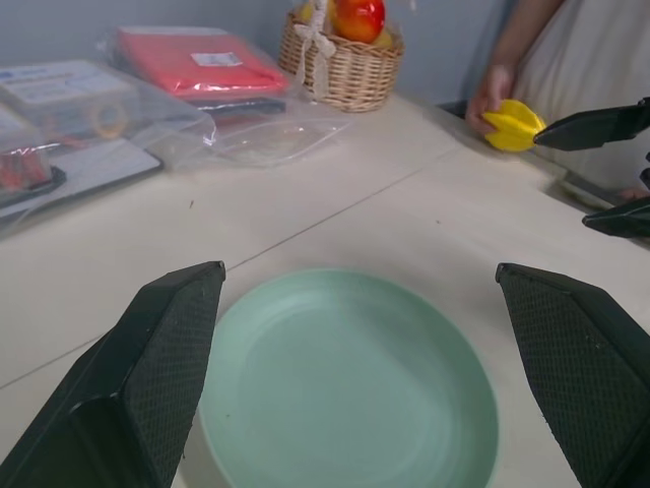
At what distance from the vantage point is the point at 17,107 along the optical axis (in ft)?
1.179

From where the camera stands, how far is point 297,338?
292mm

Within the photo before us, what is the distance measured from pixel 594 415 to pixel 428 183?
1.558ft

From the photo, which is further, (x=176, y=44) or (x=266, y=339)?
(x=176, y=44)

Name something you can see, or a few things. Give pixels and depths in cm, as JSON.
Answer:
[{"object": "fruit", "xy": [514, 125], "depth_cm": 61.1}, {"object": "plate", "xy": [350, 382], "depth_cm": 27.4}]

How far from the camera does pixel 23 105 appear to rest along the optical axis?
363 mm

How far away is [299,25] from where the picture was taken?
560mm

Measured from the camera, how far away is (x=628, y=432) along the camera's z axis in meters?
0.061

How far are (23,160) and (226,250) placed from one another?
18.4 centimetres

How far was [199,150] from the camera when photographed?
420 mm

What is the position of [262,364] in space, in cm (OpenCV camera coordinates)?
(-4.3, 8.0, 26.9)

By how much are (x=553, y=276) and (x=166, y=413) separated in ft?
0.264

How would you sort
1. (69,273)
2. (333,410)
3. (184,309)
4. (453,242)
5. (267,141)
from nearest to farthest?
(184,309) → (333,410) → (69,273) → (453,242) → (267,141)

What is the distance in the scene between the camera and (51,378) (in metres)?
0.239

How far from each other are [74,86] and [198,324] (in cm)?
43.1

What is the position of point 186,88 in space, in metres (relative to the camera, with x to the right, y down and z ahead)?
(-0.161, -0.180, 0.458)

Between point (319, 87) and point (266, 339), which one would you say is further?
point (319, 87)

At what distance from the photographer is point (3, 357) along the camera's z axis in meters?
0.244
